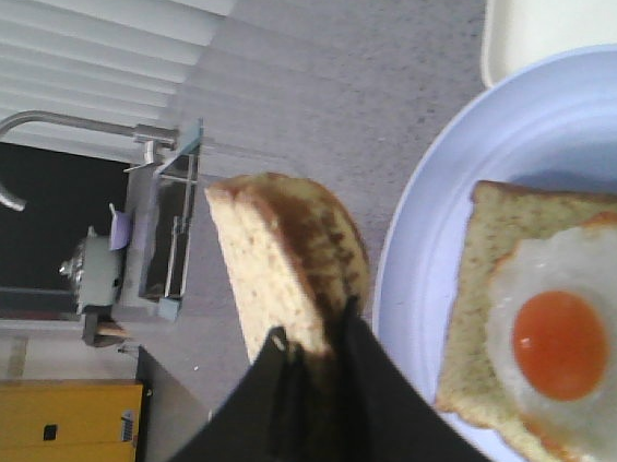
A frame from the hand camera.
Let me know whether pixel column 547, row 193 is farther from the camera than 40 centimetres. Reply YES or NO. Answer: NO.
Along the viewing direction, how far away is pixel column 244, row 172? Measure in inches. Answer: 26.5 inches.
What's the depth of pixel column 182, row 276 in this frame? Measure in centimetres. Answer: 98.3 centimetres.
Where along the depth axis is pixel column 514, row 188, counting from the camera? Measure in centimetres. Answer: 24.1 centimetres.
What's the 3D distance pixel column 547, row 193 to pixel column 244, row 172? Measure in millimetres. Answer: 488 millimetres.
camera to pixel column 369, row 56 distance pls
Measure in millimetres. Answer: 420 millimetres.
